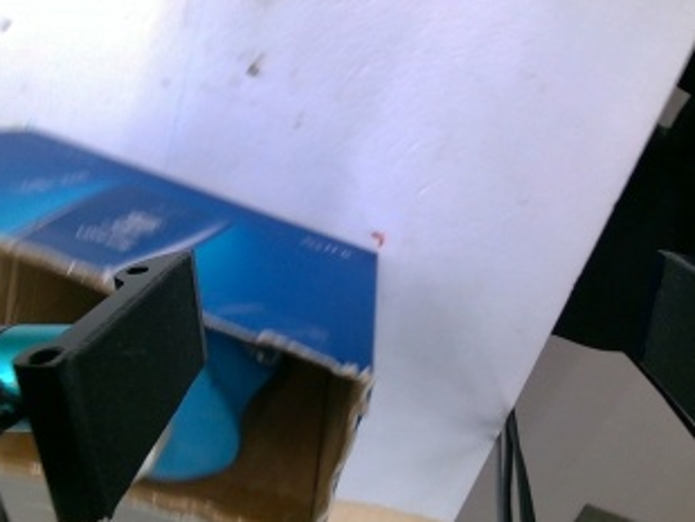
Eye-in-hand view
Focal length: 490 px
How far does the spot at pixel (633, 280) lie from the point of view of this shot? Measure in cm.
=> 41.9 cm
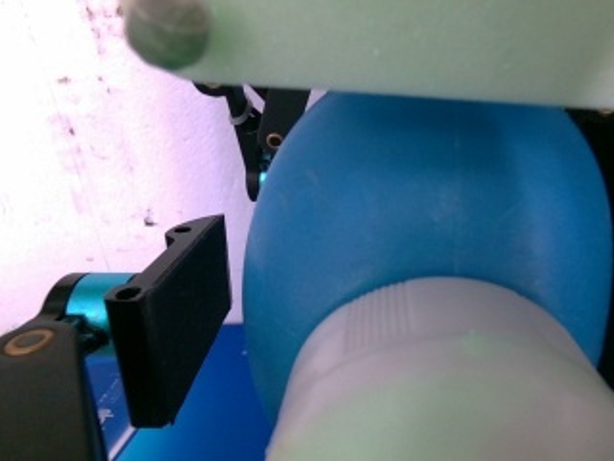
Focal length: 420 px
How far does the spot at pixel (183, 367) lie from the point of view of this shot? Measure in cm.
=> 8.9 cm
